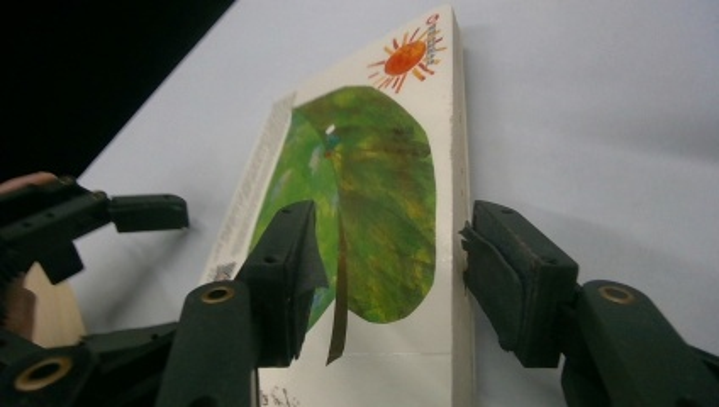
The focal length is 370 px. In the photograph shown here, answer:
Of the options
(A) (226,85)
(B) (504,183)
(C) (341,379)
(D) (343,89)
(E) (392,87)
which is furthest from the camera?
(A) (226,85)

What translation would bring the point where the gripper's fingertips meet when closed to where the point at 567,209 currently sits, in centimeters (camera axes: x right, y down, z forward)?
(6.0, -0.5, 0.9)

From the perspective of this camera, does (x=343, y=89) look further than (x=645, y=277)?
Yes

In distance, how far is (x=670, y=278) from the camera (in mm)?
98

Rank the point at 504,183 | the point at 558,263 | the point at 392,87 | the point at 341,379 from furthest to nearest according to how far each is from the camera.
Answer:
the point at 392,87, the point at 504,183, the point at 341,379, the point at 558,263

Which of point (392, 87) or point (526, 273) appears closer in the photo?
point (526, 273)

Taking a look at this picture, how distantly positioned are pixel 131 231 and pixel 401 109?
173 mm

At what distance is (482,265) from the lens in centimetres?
9.0

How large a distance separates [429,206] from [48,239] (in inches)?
7.46

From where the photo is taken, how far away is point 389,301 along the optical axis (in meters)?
0.105

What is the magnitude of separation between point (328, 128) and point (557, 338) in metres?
0.152

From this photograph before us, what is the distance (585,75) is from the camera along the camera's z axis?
14.6 centimetres

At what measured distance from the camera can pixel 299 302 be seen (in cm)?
7.9

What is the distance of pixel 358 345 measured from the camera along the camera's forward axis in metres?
0.103

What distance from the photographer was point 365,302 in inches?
4.45

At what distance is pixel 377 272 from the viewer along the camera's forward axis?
0.118 meters

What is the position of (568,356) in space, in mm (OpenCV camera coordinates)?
(39, 29, 69)

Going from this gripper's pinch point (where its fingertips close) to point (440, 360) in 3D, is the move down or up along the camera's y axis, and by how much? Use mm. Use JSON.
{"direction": "down", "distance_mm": 30}

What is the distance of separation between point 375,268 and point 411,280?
0.72 inches

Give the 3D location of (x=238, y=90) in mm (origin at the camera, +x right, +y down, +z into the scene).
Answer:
(-103, -97, 315)

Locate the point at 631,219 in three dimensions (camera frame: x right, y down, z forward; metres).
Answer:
(0.082, 0.005, 0.110)

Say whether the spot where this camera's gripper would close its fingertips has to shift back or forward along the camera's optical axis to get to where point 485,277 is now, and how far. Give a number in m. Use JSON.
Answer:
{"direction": "back", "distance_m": 0.024}

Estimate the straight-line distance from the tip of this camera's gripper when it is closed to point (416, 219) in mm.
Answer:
12

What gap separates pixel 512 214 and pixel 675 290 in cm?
5.1

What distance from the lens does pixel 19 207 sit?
0.190 metres

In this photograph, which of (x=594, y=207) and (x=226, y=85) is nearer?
(x=594, y=207)

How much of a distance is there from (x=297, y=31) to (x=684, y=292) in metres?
0.313
